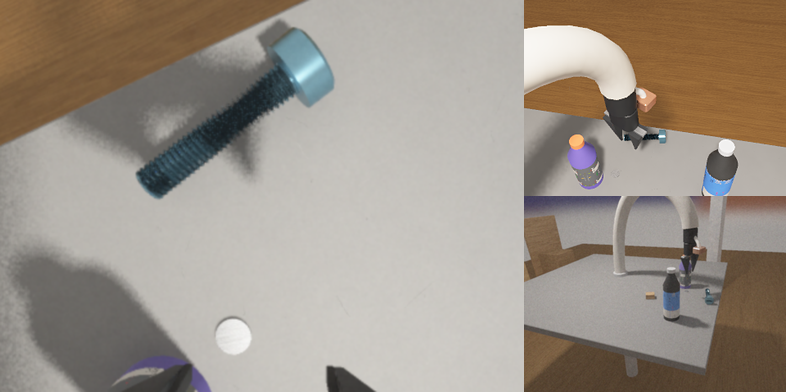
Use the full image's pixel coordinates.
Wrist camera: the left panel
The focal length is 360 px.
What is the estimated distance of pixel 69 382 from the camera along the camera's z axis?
228mm

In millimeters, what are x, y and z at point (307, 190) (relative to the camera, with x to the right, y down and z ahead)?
(27, -3, 211)

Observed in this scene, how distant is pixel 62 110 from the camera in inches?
43.85

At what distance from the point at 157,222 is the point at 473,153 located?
189 mm

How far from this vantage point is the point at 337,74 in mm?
208

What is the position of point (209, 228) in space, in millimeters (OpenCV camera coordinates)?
(-30, 20, 218)

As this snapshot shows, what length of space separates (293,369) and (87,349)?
0.414ft

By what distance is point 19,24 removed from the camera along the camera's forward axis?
3.686 ft

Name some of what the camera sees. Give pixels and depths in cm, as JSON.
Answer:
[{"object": "bolt", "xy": [251, 106], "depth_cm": 18.9}, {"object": "coin", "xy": [233, 335], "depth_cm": 21.5}]

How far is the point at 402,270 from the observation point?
20.6 cm

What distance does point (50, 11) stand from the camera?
43.80 inches

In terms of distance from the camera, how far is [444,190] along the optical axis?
0.20 m

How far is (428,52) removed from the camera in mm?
202

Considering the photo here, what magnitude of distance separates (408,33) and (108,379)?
0.27 meters
